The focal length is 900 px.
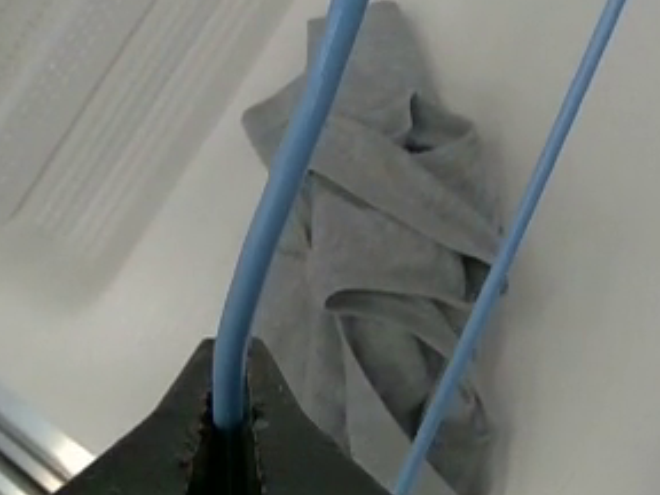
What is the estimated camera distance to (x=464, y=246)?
0.449 meters

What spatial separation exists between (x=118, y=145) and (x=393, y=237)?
22.7 centimetres

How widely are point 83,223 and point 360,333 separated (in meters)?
0.223

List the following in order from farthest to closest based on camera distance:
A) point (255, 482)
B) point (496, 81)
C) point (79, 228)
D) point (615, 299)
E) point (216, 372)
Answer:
point (79, 228) > point (496, 81) > point (615, 299) > point (216, 372) > point (255, 482)

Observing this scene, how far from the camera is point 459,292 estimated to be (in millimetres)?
443

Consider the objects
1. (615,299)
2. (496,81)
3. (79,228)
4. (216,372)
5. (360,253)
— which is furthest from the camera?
(79,228)

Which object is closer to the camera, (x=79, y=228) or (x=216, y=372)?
(x=216, y=372)

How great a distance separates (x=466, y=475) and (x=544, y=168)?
0.173 meters

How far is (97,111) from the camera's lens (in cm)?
59.9

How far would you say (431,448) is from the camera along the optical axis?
1.472ft

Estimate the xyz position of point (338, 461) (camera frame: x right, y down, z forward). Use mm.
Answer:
(1, 22, 95)

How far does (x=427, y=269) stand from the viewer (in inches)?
17.62

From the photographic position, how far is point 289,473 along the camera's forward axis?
0.300 ft

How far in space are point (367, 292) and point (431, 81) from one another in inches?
6.47

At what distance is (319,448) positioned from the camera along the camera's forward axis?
9.9 centimetres

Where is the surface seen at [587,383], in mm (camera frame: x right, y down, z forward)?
(131, 70, 476)

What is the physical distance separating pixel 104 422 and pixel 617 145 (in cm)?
33.6

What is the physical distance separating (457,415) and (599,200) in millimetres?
145

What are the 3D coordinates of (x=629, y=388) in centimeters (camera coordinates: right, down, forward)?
(15.1, 7.1, 47.1)

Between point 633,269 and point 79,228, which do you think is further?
point 79,228

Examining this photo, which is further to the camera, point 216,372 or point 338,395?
point 338,395

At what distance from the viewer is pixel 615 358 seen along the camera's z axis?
18.77 inches

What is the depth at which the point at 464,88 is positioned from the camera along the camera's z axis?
0.542m
